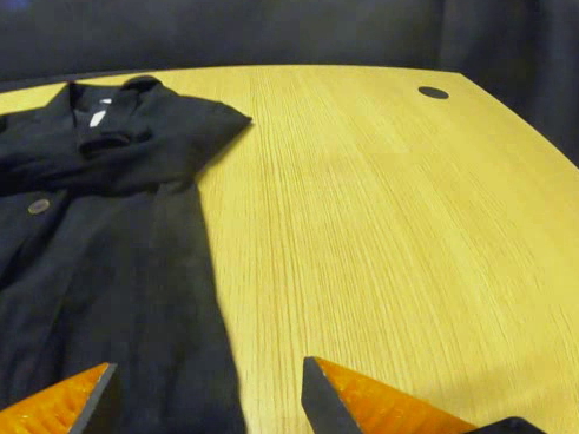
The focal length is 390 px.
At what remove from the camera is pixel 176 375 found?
0.679ft

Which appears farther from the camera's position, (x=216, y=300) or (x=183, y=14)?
(x=183, y=14)

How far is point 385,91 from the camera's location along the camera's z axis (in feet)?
1.97

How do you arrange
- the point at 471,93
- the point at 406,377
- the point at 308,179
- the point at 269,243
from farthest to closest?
the point at 471,93 → the point at 308,179 → the point at 269,243 → the point at 406,377

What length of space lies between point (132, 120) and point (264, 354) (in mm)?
391

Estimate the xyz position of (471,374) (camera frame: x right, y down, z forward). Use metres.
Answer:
(0.125, 0.110, 0.214)

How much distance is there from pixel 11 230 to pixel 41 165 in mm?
80

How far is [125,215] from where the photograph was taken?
0.32 metres

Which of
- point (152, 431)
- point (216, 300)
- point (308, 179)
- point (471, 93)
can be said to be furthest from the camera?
point (471, 93)

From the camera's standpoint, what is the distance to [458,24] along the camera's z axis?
2.350ft

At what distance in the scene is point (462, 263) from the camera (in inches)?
11.63

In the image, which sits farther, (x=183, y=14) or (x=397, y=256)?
(x=183, y=14)

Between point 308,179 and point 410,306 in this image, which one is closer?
point 410,306

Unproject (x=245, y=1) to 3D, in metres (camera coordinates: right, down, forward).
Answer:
(-0.062, -0.518, 0.709)

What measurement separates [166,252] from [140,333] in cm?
8.1

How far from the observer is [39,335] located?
0.697 ft

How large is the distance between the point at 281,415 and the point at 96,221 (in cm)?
24.5

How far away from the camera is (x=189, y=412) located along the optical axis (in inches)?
7.44

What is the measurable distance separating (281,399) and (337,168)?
269mm

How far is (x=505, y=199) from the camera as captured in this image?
1.234ft

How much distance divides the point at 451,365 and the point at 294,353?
0.345 feet

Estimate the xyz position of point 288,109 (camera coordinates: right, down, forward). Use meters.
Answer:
(0.004, -0.171, 0.527)

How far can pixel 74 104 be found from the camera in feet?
1.71
